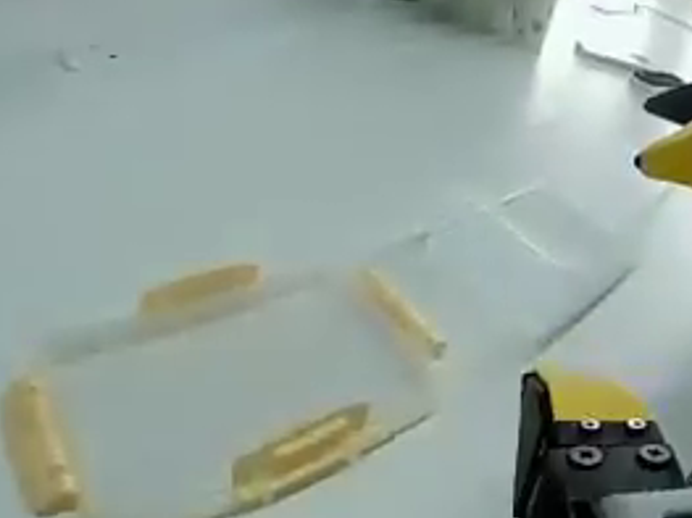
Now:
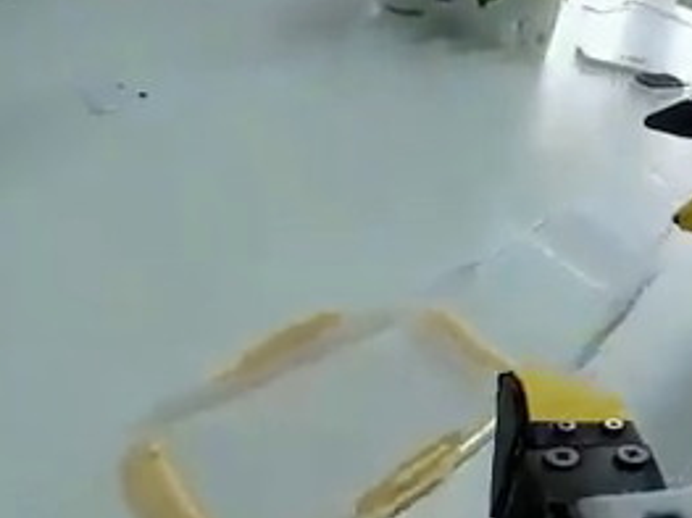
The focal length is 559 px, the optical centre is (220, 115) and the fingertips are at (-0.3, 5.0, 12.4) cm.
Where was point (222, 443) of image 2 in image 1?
[107, 388]
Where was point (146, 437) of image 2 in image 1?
[28, 372]
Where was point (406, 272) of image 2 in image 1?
[353, 238]
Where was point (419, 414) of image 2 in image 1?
[325, 384]
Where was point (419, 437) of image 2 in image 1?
[319, 408]
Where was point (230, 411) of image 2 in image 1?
[124, 356]
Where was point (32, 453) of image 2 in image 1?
out of view
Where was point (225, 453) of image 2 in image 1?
[108, 399]
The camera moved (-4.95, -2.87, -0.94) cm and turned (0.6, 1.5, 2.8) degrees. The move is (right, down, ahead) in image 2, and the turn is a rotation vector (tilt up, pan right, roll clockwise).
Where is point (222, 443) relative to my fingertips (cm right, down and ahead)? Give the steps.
In image 1: (107, 388)
Lens distortion: too large to triangulate
Depth ≈ 23.6 cm
Right of the camera ≈ 0.1 cm
Down from the camera ≈ 15.8 cm
Offset = (right, down, depth) − fingertips = (0.1, 15.8, 23.6) − (-0.3, 5.0, 12.4) = (0.4, 10.8, 11.2) cm
Would the fingertips close on that exact spot? no
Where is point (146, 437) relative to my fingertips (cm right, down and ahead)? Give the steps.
In image 1: (28, 372)
Lens distortion: too large to triangulate
Depth ≈ 23.7 cm
Right of the camera ≈ -3.6 cm
Down from the camera ≈ 15.7 cm
Offset = (right, down, depth) − fingertips = (-3.6, 15.7, 23.7) − (-0.3, 5.0, 12.4) = (-3.3, 10.7, 11.3) cm
Would the fingertips close on that exact spot? no
